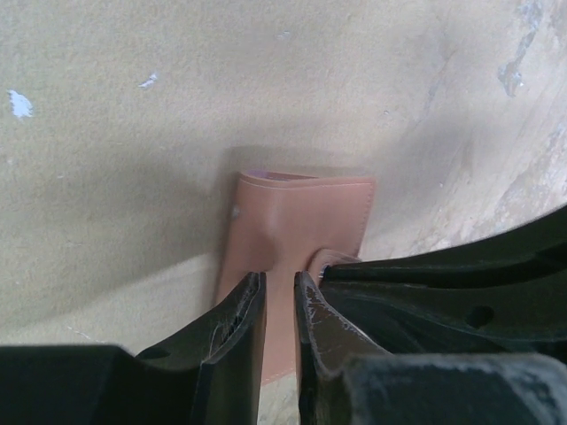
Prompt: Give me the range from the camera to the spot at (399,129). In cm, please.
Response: 20

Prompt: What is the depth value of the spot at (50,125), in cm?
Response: 12

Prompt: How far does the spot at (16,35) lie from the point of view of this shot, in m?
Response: 0.11

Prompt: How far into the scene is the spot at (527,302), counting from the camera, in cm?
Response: 10

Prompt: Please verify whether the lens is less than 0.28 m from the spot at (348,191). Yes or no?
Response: Yes.

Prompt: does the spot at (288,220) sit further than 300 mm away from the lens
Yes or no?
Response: No.

